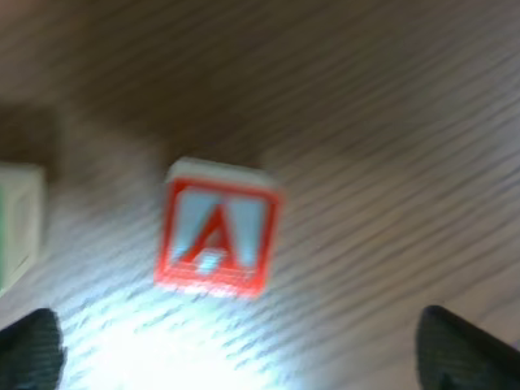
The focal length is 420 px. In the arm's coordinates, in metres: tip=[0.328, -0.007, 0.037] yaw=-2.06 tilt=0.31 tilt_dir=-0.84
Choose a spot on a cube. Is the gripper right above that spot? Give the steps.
Cube: pixel (224, 196)
Where the gripper would land: (224, 304)
Gap right in the image ≈ 0.000 m
Gap up in the image ≈ 0.030 m
Image right, in the arm's axes = (cos(yaw), sin(yaw)) = (cos(-2.06), sin(-2.06)) = (-0.470, -0.883)
Image up, in the arm's axes = (-sin(yaw), cos(yaw)) = (0.883, -0.470)
Move = gap right × image right + gap up × image up = 0.000 × (-0.470, -0.883) + 0.030 × (0.883, -0.470) = (0.026, -0.014) m
New position = tip + move = (0.328, -0.007) + (0.026, -0.014) = (0.354, -0.021) m
Length of the move = √(0.026² + (-0.014)²) = 0.030 m
Lined up (within 0.02 m)? 0.030 ≥ 0.02, so no
